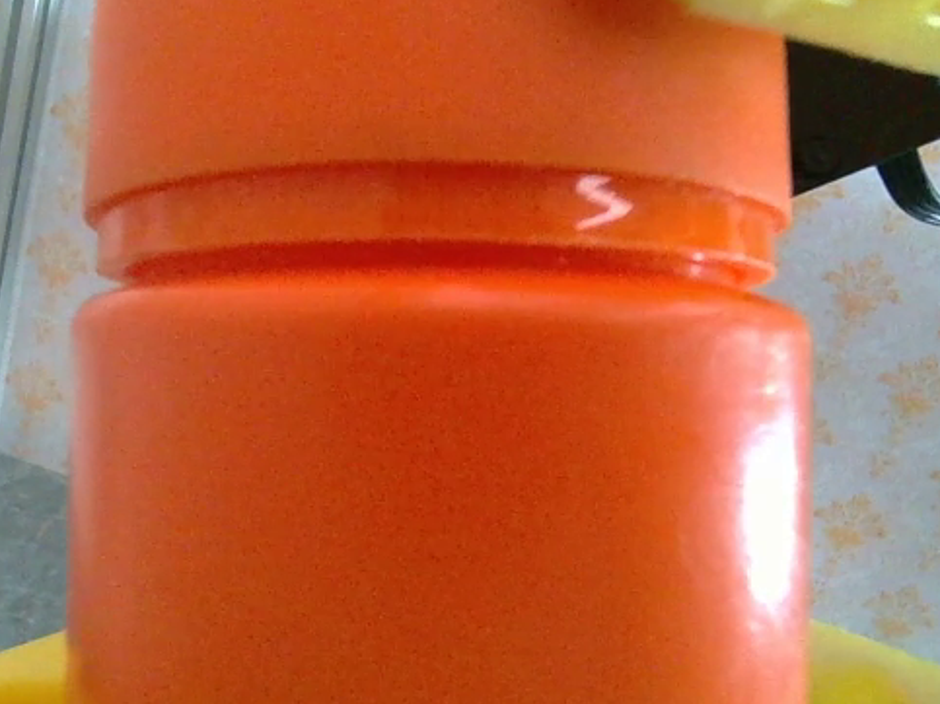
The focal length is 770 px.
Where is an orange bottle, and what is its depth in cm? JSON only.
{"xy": [442, 508], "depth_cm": 4.8}
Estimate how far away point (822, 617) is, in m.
0.649
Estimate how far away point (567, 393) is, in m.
0.048
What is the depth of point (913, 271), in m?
0.579
